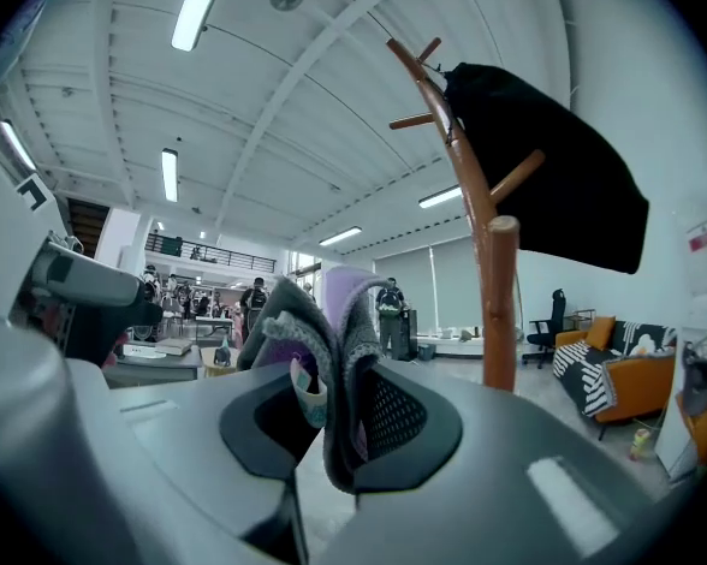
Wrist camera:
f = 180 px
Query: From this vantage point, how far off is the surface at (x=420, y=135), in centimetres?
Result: Roughly 160.4cm.
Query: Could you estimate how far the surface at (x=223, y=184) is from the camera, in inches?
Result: Roughly 87.8in.
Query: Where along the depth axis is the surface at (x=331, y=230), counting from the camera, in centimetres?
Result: Roughly 380.5cm.
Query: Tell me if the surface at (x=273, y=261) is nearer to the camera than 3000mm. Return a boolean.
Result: False
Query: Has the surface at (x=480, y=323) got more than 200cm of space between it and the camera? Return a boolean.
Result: True
